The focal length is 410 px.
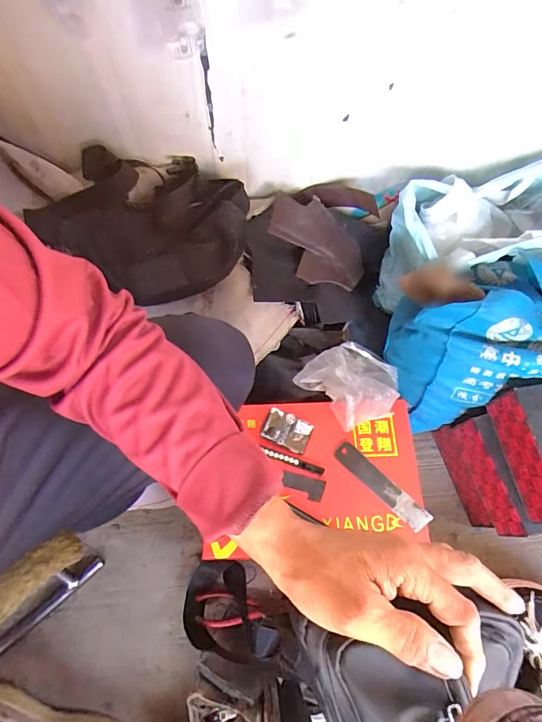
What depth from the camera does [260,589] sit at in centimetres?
63.6

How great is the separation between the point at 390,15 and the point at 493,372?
16.21 inches

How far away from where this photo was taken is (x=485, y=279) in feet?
1.985

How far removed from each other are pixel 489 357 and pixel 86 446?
18.76 inches

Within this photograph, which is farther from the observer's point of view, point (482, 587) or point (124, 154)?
point (124, 154)

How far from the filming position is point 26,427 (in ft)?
1.151

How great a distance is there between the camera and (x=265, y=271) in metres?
0.610

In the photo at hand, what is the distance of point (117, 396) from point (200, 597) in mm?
462

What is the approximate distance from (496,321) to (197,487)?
1.396ft

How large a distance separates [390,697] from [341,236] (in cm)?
54.9

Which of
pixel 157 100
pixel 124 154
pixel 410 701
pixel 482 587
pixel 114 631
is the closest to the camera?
pixel 410 701

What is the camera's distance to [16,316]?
0.234m

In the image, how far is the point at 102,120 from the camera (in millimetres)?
497

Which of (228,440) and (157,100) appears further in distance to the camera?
(157,100)

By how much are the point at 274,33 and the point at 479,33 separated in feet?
0.892

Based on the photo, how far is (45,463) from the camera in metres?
0.354

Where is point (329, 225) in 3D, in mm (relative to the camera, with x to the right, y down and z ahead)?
(90, -208, 622)

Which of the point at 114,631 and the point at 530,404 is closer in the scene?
the point at 530,404

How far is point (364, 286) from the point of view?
26.88 inches

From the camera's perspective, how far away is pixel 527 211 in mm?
611

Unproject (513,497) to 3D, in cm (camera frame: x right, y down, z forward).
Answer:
(32.2, 18.2, 53.9)

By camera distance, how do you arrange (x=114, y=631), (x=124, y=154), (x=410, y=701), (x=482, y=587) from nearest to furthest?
(x=410, y=701) → (x=482, y=587) → (x=124, y=154) → (x=114, y=631)

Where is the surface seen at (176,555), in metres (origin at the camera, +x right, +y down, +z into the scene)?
(-0.151, 0.311, 0.648)
